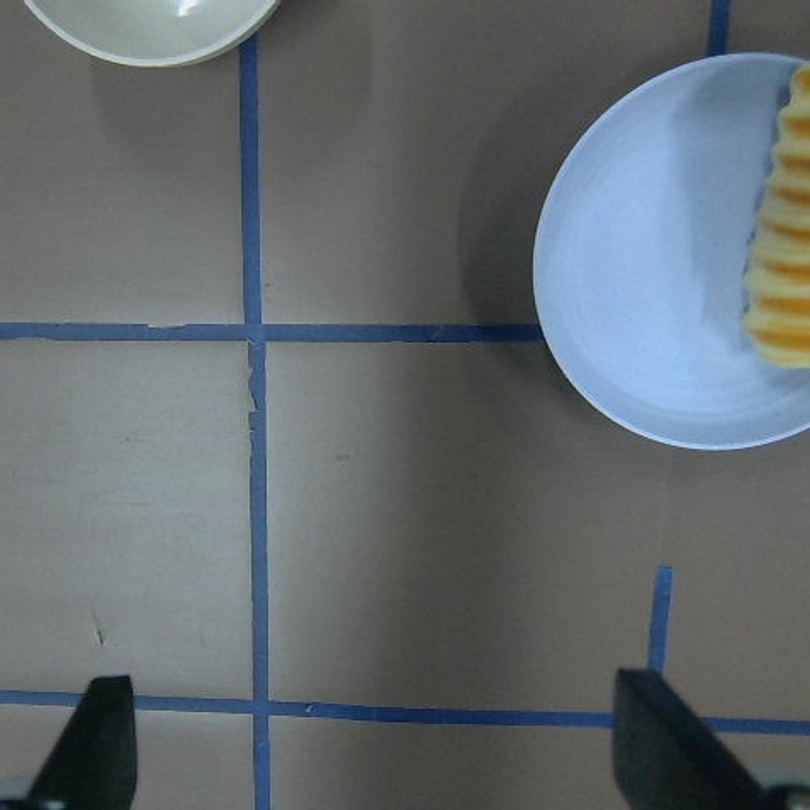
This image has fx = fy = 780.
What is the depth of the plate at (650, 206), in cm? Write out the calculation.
Actual span ≈ 19.2 cm
Opposite edges: (654, 80), (704, 448)
Span in the image = √((704 − 654)² + (448 − 80)²) = 371 px
Distance from the camera = focal length × actual span ÷ span in the image = 780 × 19.2 ÷ 371 = 40.4 cm
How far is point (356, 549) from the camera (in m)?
0.475
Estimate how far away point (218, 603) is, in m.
0.489
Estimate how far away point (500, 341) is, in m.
0.445
